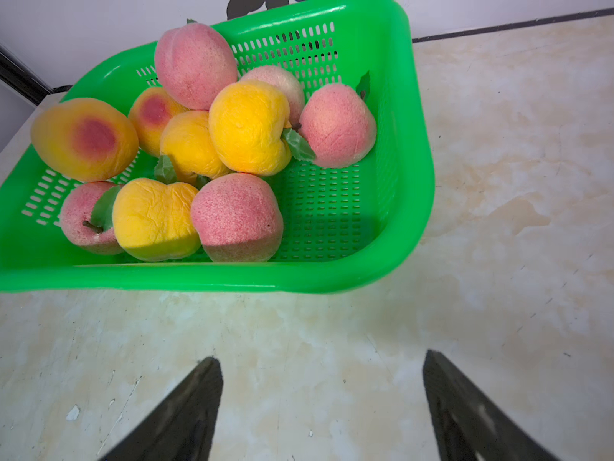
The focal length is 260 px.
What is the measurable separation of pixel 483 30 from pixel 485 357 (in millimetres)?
369

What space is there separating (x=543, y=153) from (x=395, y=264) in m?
0.210

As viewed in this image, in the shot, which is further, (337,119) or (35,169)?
(35,169)

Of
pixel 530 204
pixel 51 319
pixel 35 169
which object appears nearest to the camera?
pixel 530 204

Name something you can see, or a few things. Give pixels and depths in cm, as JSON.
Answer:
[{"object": "yellow-orange peach", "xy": [86, 138], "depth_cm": 24.2}]

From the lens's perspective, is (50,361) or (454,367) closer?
(454,367)

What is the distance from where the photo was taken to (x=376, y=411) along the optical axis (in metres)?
0.187

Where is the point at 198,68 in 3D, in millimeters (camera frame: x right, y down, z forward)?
(-99, -139, 241)

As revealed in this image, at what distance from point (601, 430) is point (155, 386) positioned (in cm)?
32.8

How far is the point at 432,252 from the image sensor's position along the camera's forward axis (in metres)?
0.217

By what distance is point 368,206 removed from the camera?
9.84 inches

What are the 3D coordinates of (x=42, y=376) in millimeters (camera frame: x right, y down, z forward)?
(-265, 137, 280)

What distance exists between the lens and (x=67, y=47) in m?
0.502

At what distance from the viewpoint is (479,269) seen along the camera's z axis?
200 millimetres

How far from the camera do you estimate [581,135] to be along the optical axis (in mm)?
218

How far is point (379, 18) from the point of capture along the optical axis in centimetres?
22.0

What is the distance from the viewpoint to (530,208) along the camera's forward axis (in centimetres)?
20.7

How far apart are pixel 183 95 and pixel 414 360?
0.296 meters
